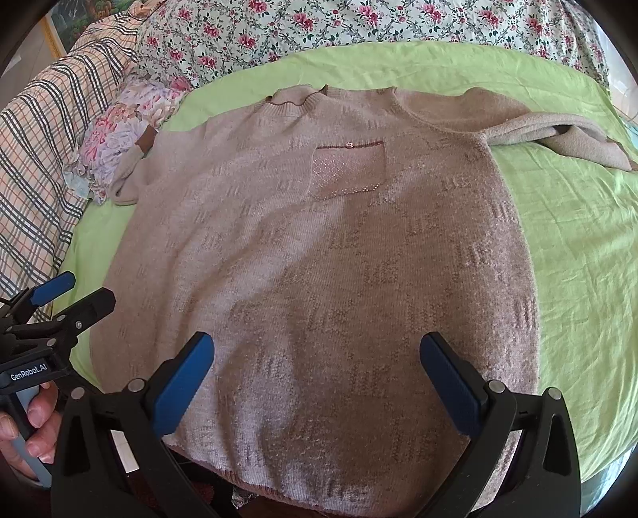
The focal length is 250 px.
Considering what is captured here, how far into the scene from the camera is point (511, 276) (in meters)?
0.116

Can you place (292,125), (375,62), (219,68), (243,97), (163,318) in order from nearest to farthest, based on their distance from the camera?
(163,318)
(292,125)
(375,62)
(243,97)
(219,68)

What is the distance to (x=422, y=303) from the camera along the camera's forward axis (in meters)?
0.137

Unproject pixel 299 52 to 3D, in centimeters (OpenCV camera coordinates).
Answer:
(-4.0, -49.6, 41.6)

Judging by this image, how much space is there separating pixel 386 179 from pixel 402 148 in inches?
1.90

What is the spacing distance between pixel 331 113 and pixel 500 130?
218 mm

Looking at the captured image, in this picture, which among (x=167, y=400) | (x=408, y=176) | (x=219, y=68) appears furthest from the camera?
(x=219, y=68)

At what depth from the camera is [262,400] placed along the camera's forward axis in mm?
137

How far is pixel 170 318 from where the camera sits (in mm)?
168

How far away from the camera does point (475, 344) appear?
0.349 feet

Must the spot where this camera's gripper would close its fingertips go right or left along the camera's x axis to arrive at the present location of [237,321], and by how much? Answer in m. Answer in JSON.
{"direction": "left", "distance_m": 0.056}

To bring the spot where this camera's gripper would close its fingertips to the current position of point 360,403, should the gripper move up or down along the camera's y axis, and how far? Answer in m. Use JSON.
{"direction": "down", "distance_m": 0.042}

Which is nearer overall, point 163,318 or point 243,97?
point 163,318

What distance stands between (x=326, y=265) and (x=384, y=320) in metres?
0.062

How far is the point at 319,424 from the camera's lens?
12.4 cm

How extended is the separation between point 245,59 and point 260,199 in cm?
51.9

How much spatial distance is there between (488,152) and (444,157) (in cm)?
4.5

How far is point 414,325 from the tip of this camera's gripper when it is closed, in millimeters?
56

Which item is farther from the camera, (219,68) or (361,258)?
(219,68)

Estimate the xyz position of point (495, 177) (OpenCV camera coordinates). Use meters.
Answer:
(0.147, -0.071, 0.154)

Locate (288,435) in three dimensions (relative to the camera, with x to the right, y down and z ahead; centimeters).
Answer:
(-1.7, 10.4, 12.3)

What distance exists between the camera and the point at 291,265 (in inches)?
7.42

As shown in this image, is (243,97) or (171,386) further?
(243,97)

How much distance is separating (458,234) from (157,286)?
0.790 feet

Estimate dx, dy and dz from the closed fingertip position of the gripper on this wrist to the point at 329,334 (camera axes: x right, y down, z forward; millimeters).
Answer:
(7, 9, 24)

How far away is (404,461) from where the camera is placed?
9.4 centimetres

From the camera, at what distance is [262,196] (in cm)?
23.3
